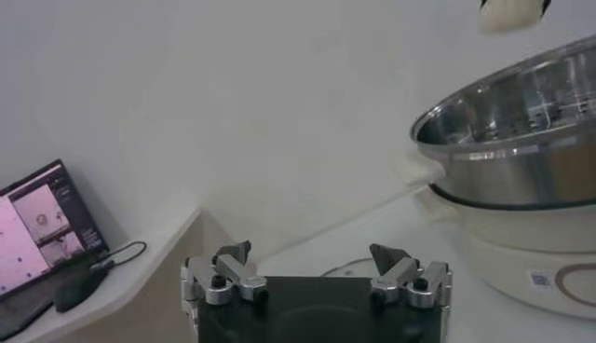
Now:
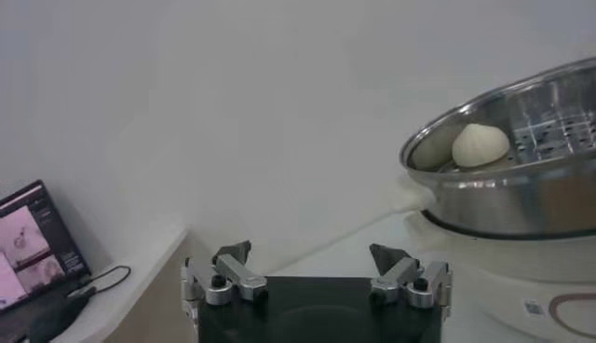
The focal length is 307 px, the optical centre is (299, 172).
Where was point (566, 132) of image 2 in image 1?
[581, 109]
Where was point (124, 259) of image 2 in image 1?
[140, 235]
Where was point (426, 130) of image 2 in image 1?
[437, 108]
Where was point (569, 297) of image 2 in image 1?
[577, 267]
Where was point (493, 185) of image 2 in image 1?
[503, 155]
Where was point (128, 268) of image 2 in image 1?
[143, 244]
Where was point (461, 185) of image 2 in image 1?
[471, 157]
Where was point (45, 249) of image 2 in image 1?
[65, 226]
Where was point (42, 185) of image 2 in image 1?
[61, 165]
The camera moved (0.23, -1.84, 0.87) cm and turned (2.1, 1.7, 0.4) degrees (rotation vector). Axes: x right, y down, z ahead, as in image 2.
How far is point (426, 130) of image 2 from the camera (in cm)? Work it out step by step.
In image 1: (437, 108)
Lens distortion: small
Without the rotation = (437, 108) rotated by (-2.1, -1.7, -0.4) degrees = (425, 119)
Disparity in y = 119 - 130 = -11 px
Pixels from centre = 119 - 172 = -53 px
Depth = (focal length * move down - pixels from centre * move ahead) / disparity = (307 * (-1.84) - (-53) * 0.87) / (-11) = (-564.88 - (-46.11)) / (-11) = -518.77 / (-11) = 47.2 cm
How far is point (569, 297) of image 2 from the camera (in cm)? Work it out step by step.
In image 1: (577, 267)
Lens distortion: small
Without the rotation = (577, 267) rotated by (-2.1, -1.7, -0.4) degrees = (565, 275)
Disparity in y = 275 - 297 = -22 px
Pixels from centre = 275 - 172 = 103 px
Depth = (focal length * move down - pixels from centre * move ahead) / disparity = (307 * (-1.84) - 103 * 0.87) / (-22) = (-564.88 - 89.61) / (-22) = -654.49 / (-22) = 29.7 cm
